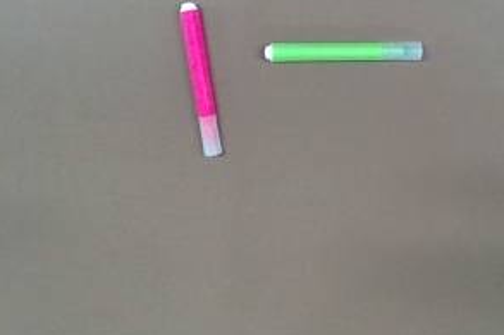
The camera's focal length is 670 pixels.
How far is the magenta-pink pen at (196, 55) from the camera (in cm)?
57.9
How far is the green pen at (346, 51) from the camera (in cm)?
57.2
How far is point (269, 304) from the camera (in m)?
0.618
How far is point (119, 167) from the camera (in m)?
0.597
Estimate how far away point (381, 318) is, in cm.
61.7
